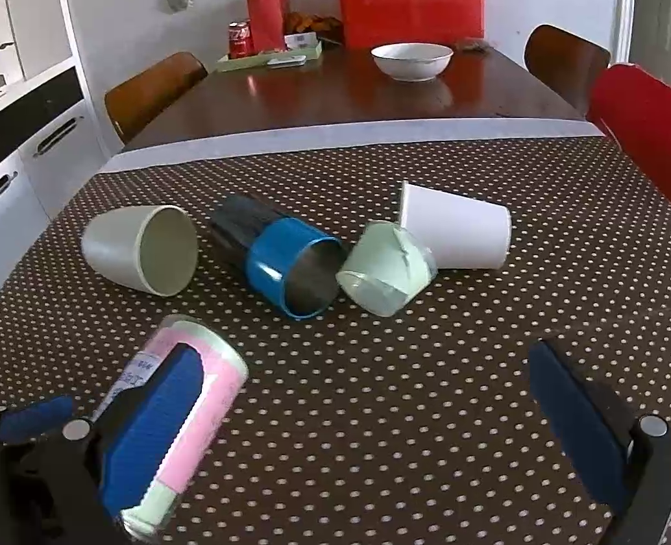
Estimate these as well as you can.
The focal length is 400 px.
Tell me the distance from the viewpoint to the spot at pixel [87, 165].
That's 140.4cm.
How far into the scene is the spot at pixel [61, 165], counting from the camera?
Depth: 125.0cm.
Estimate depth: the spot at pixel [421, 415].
It's roughly 24.7cm from the lens.
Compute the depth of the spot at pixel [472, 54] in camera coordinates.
Around 90.1cm.
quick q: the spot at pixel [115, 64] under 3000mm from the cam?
Yes
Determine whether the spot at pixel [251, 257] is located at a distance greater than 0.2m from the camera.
Yes
